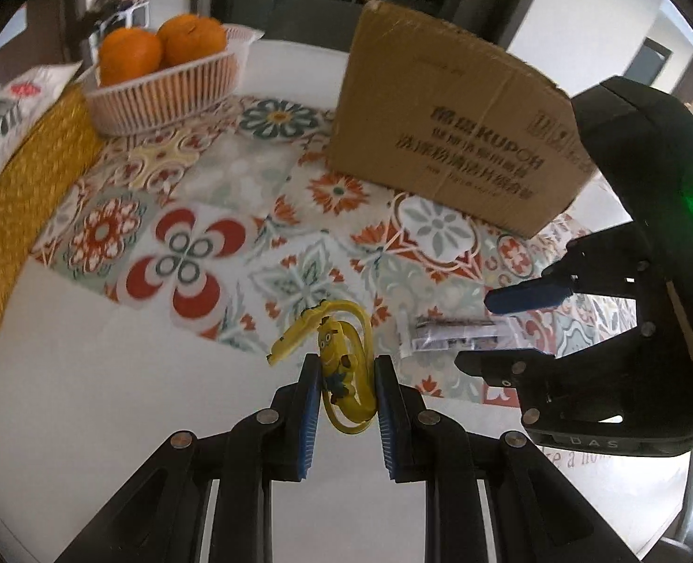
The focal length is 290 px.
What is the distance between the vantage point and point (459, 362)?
151mm

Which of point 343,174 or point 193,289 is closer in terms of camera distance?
point 193,289

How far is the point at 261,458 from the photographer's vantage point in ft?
0.206

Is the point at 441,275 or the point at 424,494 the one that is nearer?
the point at 424,494

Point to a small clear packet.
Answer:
(449,335)

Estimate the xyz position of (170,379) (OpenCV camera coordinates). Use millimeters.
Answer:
(-105, 58, 142)

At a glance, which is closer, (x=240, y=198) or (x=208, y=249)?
(x=208, y=249)

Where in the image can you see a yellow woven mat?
[27, 197]

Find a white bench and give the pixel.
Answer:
(70, 394)

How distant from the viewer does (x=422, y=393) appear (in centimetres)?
17.2

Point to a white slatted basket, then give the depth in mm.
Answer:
(163,89), 200 mm

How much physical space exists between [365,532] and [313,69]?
559mm

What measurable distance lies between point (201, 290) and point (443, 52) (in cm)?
22.2

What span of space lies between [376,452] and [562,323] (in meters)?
0.224

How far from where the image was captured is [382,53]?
0.471 ft

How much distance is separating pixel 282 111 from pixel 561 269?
1.034 feet

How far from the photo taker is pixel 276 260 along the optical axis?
195 mm

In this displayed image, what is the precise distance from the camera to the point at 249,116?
27.4cm

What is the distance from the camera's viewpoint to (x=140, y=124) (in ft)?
0.732

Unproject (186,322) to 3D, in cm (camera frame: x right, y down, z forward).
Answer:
(-10.1, 2.5, 16.1)

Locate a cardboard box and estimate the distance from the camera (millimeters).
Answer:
(449, 127), 183 millimeters

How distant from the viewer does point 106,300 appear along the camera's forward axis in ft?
0.499
